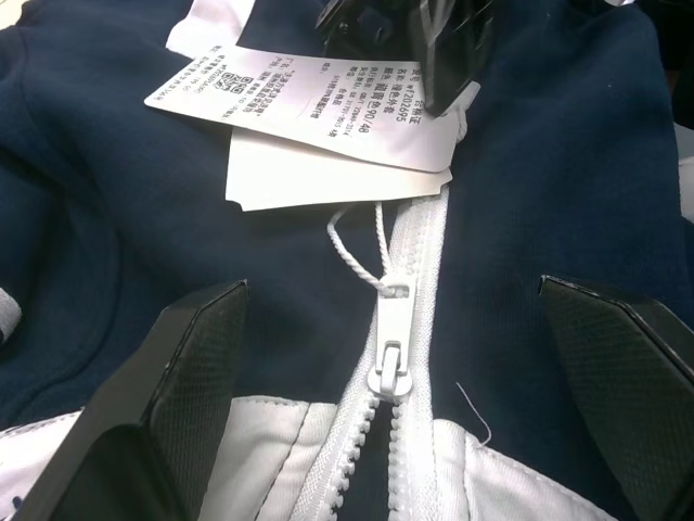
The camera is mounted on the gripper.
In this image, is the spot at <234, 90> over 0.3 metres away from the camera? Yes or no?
No
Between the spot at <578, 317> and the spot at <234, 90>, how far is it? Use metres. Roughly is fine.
0.13 metres
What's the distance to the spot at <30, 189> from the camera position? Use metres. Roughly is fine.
0.12 metres
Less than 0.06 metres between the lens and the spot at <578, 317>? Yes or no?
No
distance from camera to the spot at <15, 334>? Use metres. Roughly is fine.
0.12 metres
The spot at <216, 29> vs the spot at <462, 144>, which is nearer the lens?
The spot at <462, 144>
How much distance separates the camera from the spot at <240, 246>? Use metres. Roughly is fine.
0.12 metres
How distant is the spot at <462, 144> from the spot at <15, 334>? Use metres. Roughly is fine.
0.15 metres
